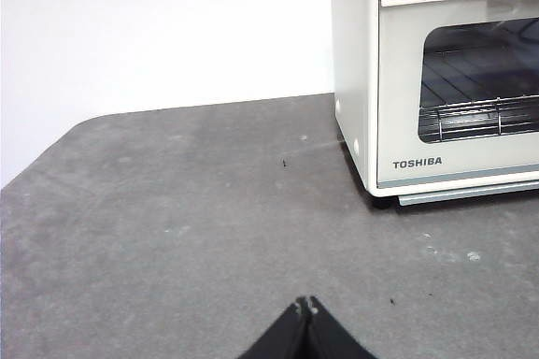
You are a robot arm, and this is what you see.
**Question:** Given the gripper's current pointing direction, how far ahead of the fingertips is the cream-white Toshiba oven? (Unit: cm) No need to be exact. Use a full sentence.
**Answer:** In the gripper's forward direction, the gap from the tips to the cream-white Toshiba oven measures 25 cm.

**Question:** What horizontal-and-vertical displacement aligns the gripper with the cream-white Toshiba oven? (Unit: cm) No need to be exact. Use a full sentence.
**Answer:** Before approaching the cream-white Toshiba oven, the arm must first move 17 cm right and 2 cm up.

